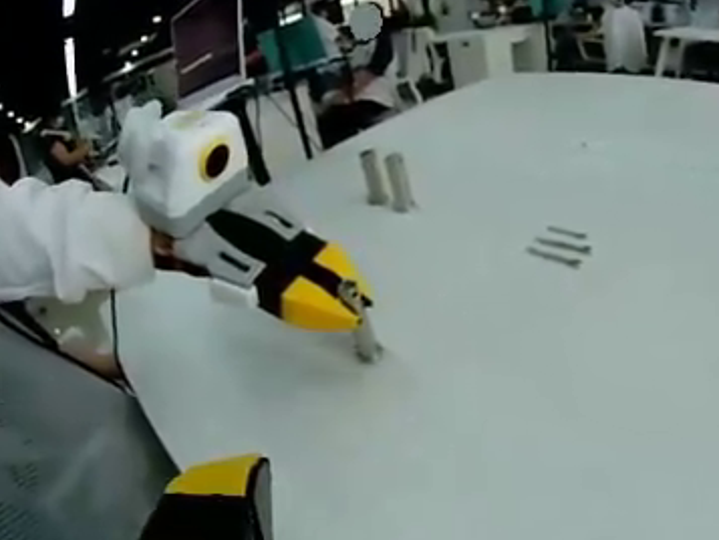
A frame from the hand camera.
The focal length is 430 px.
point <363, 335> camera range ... 28.7 centimeters
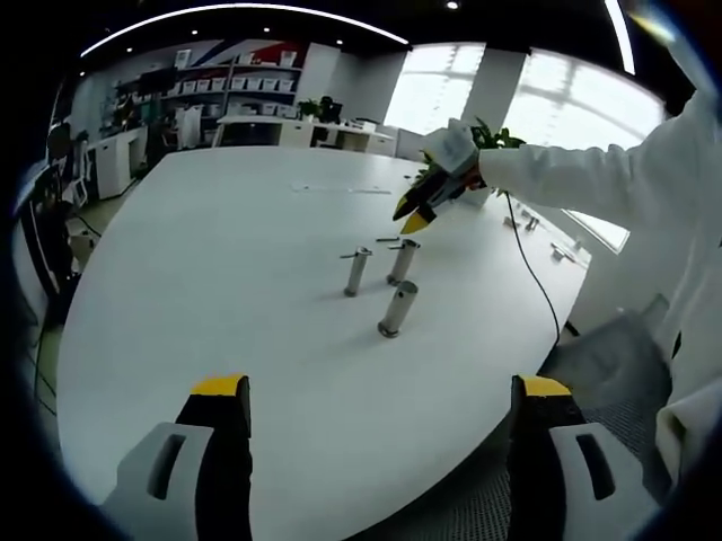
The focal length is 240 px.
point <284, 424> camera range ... 15.2 centimeters
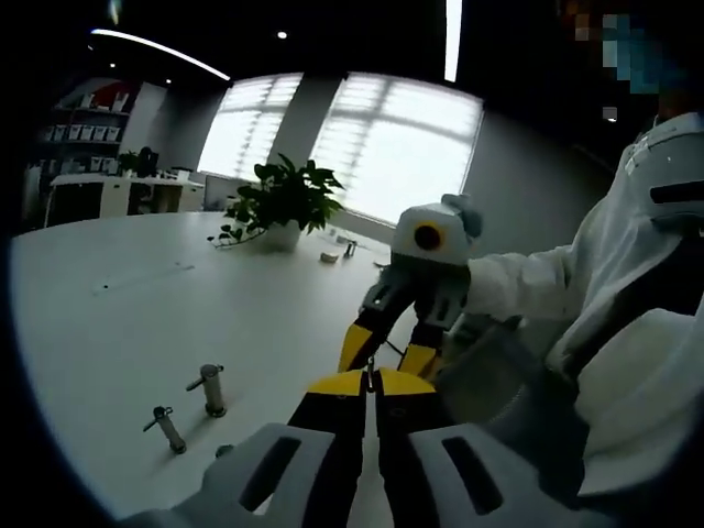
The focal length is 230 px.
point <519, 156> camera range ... 193.7 centimeters
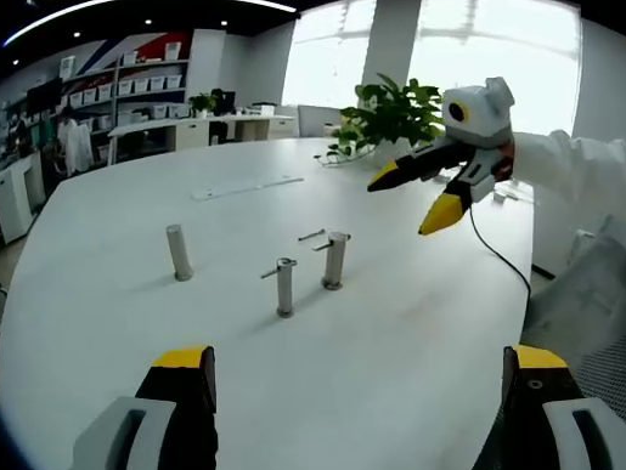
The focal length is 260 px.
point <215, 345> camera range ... 21.2 centimeters
